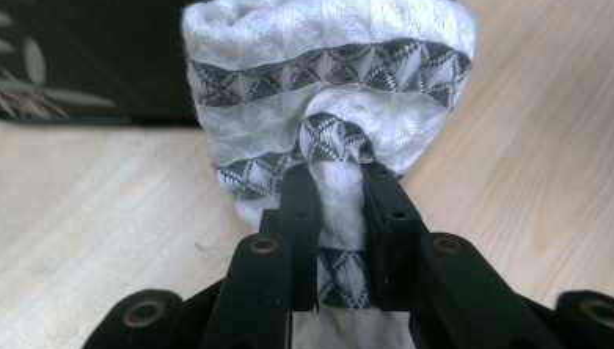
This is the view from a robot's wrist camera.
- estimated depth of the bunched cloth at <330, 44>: 7 centimetres
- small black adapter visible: no
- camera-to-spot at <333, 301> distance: 8 centimetres
